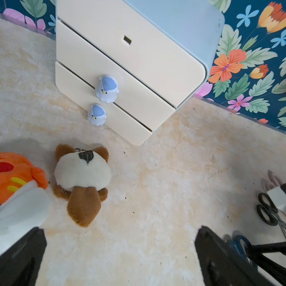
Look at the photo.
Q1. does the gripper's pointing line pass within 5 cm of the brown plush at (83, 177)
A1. No

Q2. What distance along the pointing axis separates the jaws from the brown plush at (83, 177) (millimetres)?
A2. 98 mm or so.

